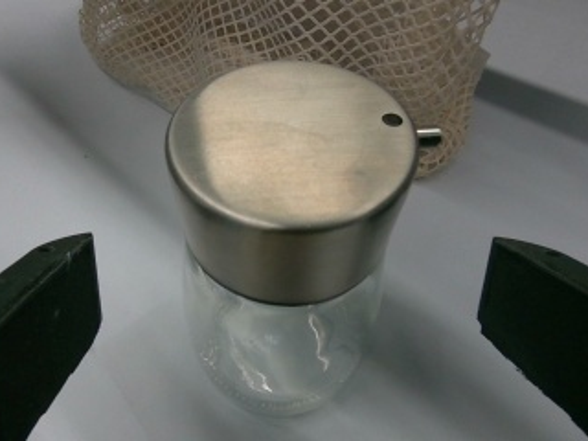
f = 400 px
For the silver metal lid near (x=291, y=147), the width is 42 mm.
